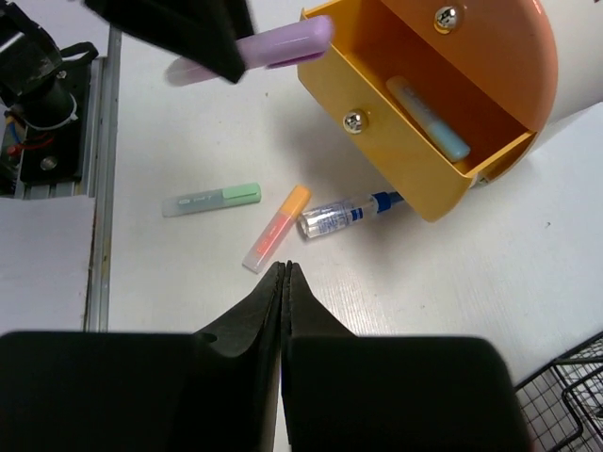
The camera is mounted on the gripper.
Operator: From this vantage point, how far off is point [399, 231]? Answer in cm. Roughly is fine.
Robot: 45 cm
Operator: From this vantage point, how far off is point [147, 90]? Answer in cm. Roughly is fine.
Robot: 52 cm
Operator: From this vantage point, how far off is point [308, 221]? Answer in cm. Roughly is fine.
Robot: 42 cm
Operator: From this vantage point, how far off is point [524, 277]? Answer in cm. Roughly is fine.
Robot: 43 cm
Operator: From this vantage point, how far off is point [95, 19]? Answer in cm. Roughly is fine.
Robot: 57 cm
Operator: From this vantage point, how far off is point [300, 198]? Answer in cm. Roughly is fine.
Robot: 44 cm
